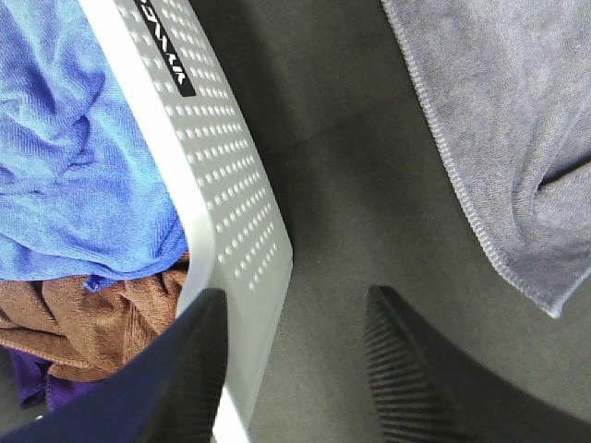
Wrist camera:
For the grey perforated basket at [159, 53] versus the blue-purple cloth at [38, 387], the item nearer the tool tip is the grey perforated basket.
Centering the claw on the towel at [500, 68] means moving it 12.8cm to the right and 4.9cm up.
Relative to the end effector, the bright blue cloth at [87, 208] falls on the left.
